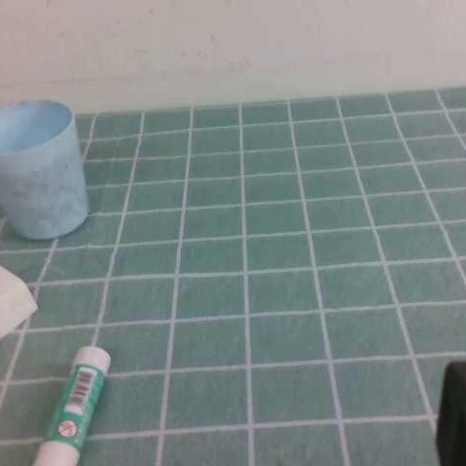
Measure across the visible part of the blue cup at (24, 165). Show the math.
Real size ≈ 10.3 cm
Edge pixels: (12, 105), (39, 239)
Size in pixels = √((39 − 12)² + (239 − 105)²) = 137 px
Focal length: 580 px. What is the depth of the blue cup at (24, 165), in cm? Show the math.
Depth = focal length × real size / size in pixels = 580 × 10.3 / 137 = 43.6 cm
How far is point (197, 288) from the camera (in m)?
0.40
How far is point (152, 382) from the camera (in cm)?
34.4
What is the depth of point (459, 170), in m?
0.48
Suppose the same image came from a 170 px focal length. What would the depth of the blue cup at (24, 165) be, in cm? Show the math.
Depth = focal length × real size / size in pixels = 170 × 10.3 / 137 = 12.8 cm
